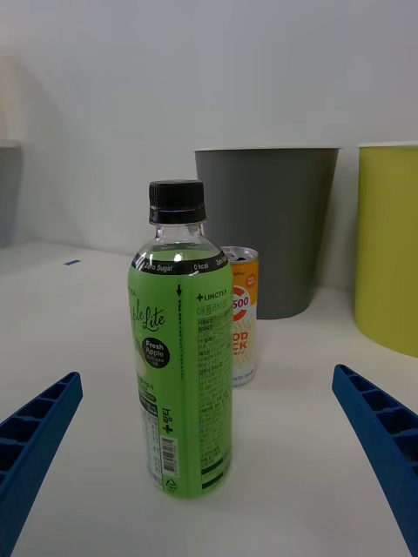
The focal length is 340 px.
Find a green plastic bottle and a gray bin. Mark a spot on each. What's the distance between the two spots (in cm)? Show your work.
Green plastic bottle: at (182, 348), depth ≈ 18.8 cm
Gray bin: at (266, 226), depth ≈ 42.7 cm
Offset in the image plane ≈ 13.6 cm
Depth offset = 42.7 - 18.8 = 23.9 cm
Straight-line distance = sqrt(offset in the image plane^2 + depth offset^2) = sqrt(13.6^2 + 23.9^2) = 27.5 cm
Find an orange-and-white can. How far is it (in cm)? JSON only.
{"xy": [239, 313], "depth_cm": 31.5}
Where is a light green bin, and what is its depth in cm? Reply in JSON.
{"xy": [389, 244], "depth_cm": 36.4}
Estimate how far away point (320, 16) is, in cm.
46.2
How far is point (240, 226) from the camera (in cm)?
43.3
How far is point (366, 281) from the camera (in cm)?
41.3
